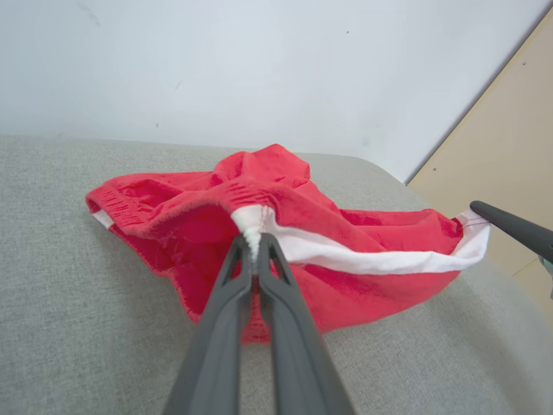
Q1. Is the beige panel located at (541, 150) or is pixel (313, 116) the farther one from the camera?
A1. beige panel located at (541, 150)

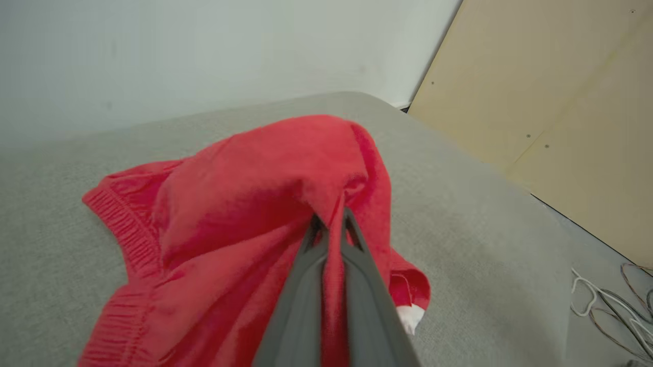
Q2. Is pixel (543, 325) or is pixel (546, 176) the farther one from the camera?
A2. pixel (546, 176)

